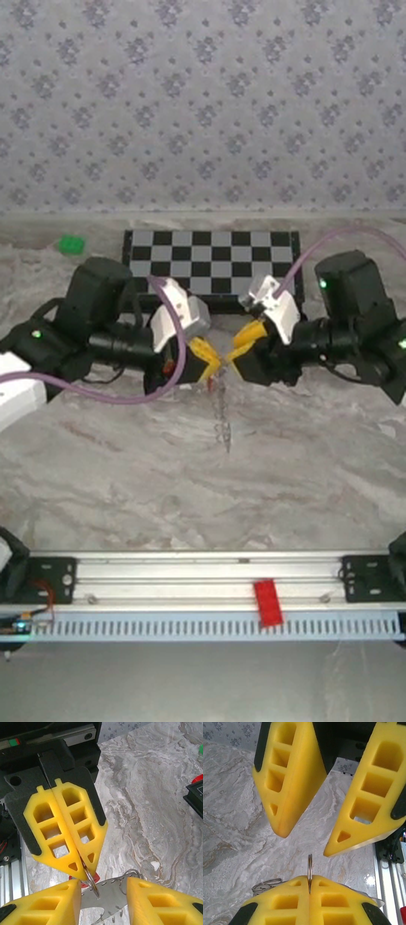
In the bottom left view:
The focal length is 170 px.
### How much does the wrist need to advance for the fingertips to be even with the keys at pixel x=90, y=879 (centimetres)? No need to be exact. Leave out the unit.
1

